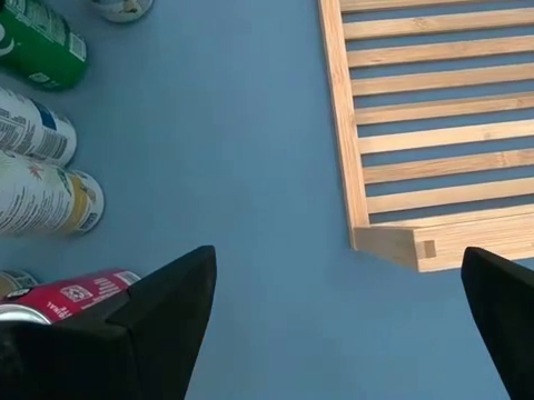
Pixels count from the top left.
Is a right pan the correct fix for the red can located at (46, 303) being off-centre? no
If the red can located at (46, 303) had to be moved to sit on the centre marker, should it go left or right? right
